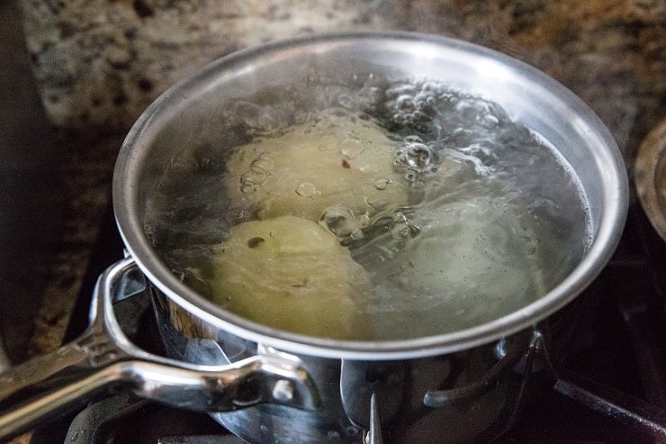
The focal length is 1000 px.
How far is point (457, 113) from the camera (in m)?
0.476
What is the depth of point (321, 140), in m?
0.467
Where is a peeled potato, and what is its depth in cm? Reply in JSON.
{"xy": [318, 171], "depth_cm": 45.2}
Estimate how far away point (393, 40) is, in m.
0.479
